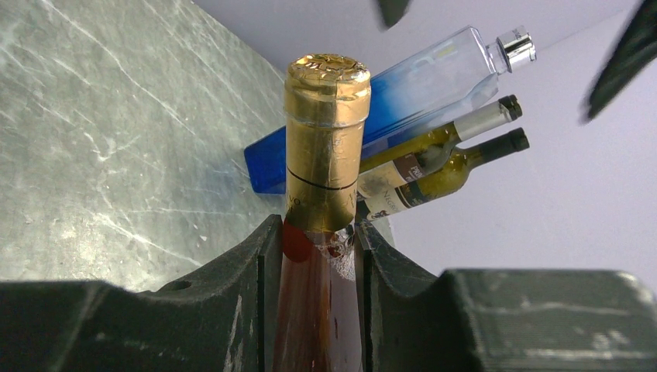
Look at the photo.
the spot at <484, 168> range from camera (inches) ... 27.0
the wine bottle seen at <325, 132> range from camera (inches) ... 4.3
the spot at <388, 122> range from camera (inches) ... 12.6
